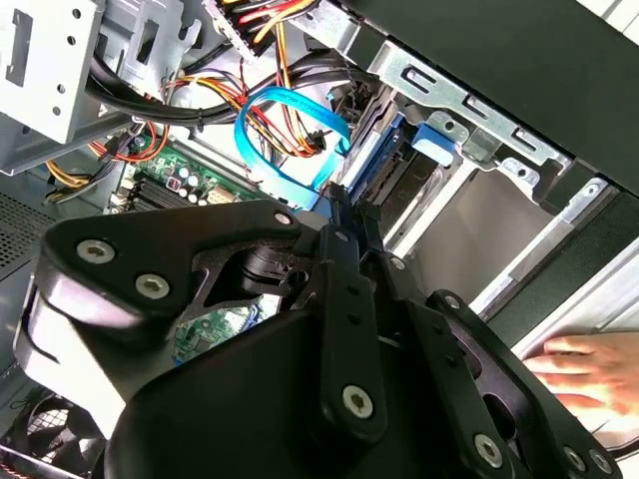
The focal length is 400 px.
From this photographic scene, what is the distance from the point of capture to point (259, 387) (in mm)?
67

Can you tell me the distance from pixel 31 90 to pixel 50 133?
0.058 feet

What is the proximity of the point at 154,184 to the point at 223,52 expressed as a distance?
0.12 meters

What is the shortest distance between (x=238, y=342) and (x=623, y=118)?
14.8 centimetres

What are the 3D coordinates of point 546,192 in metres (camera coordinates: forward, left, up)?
(0.155, -0.090, 0.018)

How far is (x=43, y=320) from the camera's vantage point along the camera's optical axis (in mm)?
69

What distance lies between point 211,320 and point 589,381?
1.210 feet

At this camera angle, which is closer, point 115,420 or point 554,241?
point 115,420

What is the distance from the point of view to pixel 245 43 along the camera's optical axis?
137 mm

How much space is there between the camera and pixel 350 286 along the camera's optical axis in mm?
94

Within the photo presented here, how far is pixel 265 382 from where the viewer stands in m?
0.07

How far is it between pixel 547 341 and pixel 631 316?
0.08m

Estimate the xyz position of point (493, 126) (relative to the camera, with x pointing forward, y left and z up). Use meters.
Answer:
(0.145, -0.065, 0.041)

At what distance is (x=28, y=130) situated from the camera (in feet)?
0.66

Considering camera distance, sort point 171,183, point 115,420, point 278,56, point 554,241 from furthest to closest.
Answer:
point 171,183 > point 278,56 > point 554,241 > point 115,420

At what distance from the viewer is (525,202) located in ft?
0.70

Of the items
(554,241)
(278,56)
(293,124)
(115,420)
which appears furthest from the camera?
(293,124)

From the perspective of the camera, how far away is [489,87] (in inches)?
5.31

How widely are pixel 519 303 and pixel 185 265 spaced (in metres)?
0.15

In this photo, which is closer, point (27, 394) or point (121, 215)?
point (121, 215)

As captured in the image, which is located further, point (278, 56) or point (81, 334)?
point (278, 56)

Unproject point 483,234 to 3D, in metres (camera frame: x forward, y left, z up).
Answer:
(0.251, -0.105, 0.002)

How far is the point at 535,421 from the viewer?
8.8 cm
